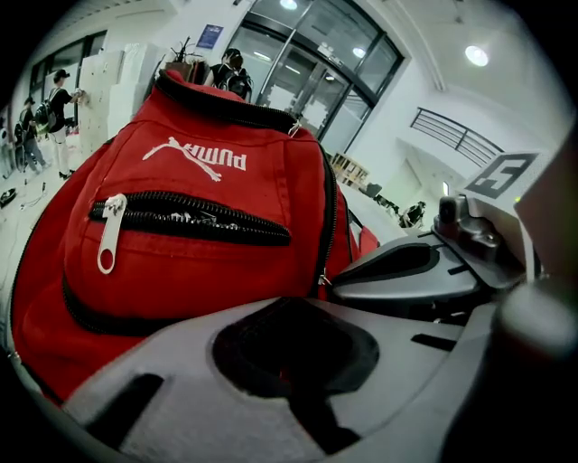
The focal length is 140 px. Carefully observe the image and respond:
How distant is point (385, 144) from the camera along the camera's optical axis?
3.03 m

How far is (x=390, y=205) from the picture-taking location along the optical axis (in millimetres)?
5465

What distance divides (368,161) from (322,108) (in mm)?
1929

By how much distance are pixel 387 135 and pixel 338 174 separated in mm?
2550

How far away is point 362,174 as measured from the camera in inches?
88.93

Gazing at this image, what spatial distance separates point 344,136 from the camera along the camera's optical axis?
301.0 centimetres

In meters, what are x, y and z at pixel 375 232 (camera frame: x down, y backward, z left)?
(0.007, -0.385, -0.271)

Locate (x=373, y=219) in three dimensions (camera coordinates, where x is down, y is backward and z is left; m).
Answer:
(-0.044, -0.484, -0.333)

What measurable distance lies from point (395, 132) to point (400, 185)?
2625 mm

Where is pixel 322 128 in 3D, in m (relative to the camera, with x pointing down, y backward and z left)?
(-2.409, -2.742, -0.811)

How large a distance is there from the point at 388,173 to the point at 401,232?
4.83 metres

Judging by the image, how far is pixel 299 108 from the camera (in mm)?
2299

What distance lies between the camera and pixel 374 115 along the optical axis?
2.45 m

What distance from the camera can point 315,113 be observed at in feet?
8.01

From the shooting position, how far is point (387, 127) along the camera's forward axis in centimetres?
264.1

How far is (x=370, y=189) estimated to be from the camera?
3121mm
